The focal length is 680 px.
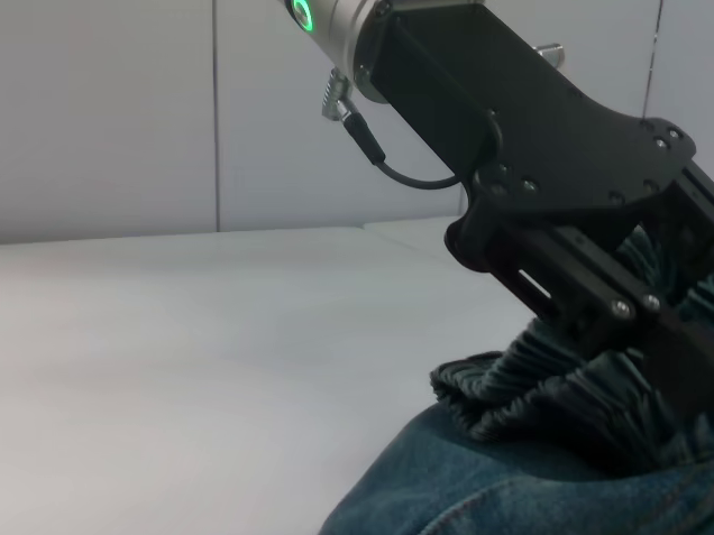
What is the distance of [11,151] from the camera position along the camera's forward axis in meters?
0.750

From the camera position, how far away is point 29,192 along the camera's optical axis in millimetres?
772

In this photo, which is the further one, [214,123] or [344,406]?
[214,123]

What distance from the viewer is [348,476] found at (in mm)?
351

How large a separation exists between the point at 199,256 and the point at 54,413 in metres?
0.375

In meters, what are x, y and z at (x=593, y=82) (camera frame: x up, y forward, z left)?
(0.302, 1.114, -0.385)

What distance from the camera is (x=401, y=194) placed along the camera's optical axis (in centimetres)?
99.8

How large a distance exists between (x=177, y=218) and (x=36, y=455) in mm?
526

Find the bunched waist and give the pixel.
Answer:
[536,390]

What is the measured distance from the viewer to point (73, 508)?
31.6cm

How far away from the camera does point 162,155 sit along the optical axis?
0.819m

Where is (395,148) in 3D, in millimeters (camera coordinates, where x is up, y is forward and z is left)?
(169, 966, -55)

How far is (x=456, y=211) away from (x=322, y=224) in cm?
23.0

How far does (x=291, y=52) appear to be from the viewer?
2.777ft

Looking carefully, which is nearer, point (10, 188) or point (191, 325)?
point (191, 325)

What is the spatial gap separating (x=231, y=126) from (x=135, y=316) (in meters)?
0.356

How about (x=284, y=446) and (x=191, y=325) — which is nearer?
(x=284, y=446)

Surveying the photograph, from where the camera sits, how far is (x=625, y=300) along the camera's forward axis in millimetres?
206
